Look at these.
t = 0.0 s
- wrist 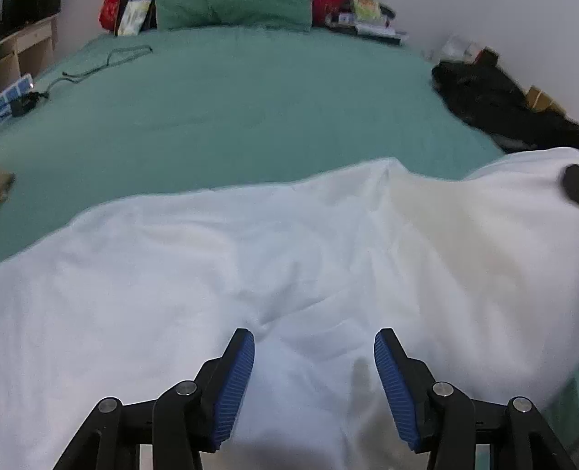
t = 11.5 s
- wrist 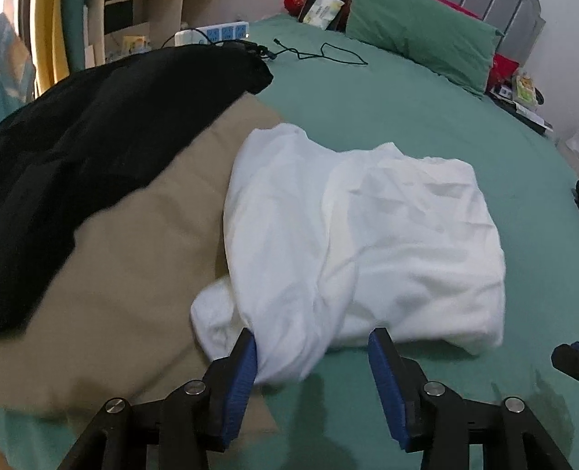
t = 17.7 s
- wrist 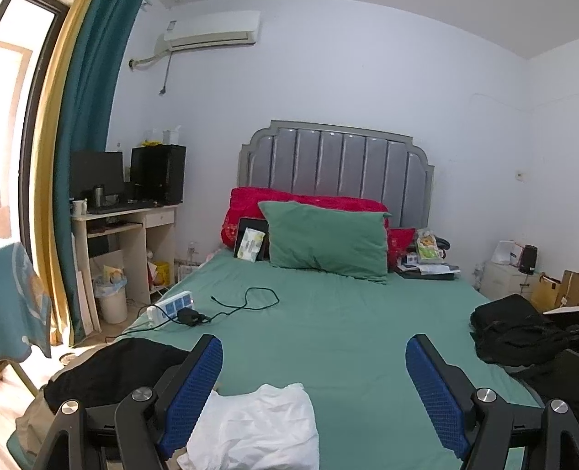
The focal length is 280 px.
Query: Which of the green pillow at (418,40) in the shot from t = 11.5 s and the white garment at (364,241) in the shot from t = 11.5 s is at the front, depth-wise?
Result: the white garment
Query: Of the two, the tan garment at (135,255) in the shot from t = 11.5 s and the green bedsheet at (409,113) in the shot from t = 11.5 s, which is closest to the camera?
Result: the tan garment
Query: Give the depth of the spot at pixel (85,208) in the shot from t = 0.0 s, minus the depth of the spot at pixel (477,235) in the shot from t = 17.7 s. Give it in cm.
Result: -173.8 centimetres
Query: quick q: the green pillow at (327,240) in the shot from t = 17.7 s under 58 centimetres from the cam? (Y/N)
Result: N
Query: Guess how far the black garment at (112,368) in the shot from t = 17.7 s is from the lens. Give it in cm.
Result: approximately 42.6 centimetres
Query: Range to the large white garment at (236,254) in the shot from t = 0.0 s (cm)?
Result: approximately 16.7 centimetres
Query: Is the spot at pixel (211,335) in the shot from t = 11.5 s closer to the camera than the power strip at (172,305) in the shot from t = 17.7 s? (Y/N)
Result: Y
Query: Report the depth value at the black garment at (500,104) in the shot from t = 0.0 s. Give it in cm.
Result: approximately 40.4 centimetres
